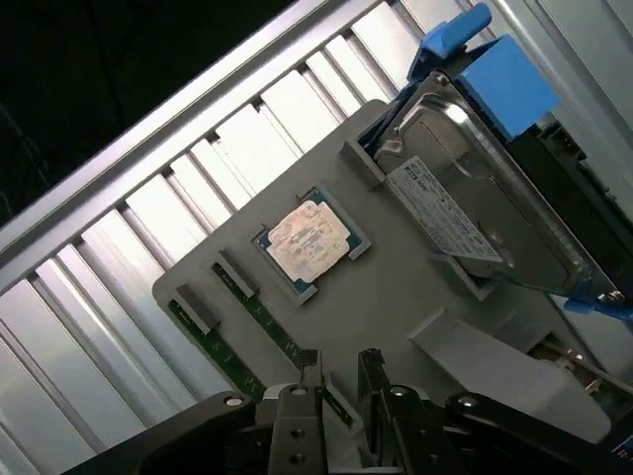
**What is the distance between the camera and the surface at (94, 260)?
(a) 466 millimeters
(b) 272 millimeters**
b

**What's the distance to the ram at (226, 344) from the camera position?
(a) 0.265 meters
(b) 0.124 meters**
a

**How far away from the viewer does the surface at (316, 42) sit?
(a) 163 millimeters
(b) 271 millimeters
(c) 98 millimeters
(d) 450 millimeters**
b

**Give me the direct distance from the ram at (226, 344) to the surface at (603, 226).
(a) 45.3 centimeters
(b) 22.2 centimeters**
b

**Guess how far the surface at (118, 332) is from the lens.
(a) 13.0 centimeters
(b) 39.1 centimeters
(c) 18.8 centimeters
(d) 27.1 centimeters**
d

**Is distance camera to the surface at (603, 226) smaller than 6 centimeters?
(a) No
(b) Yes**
a

